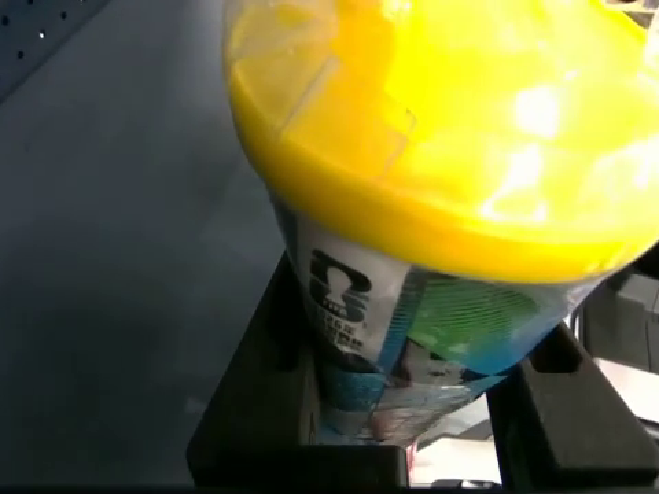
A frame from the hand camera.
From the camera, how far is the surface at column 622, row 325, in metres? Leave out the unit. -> 0.442
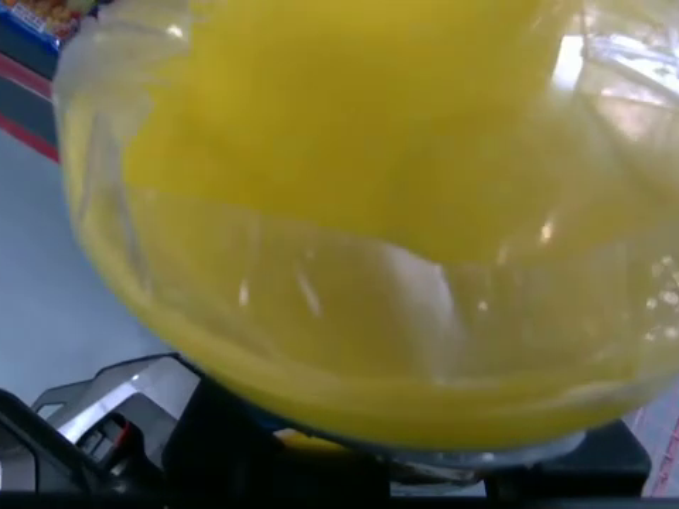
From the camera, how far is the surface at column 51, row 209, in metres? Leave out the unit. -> 1.285
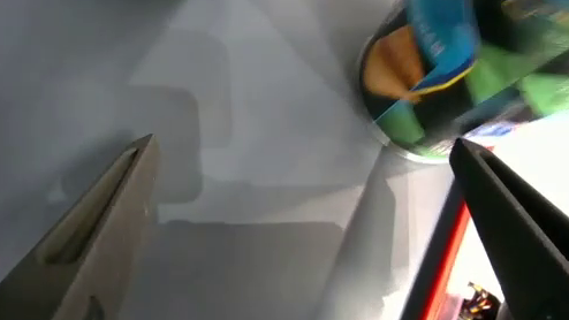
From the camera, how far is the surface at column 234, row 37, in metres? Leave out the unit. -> 0.159
